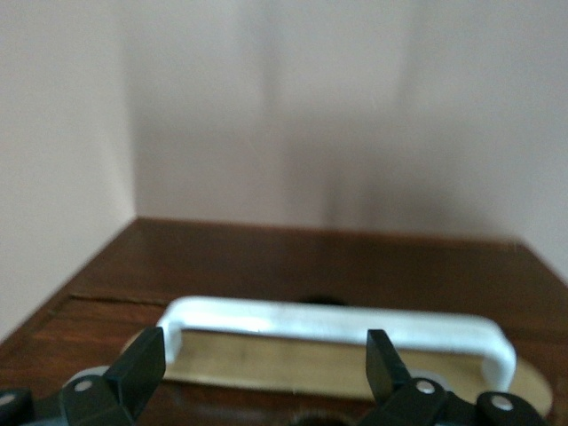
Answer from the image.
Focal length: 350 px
Looking at the wrist camera feed, what's the up/down separation between the white handle located at (x=342, y=321) and the gripper's pointing line?
Up by 0.6 inches.
Gripper vs the drawer located at (x=338, y=377) in the camera picture: move up or move down to point straight at it?
a. up
b. down
b
State the lateral offset of the white handle located at (x=342, y=321) with respect to the gripper tips.
a. right by 1.4 inches
b. left by 1.4 inches
a
The drawer located at (x=338, y=377), relative to the gripper: left side or right side?
a. left
b. right
b
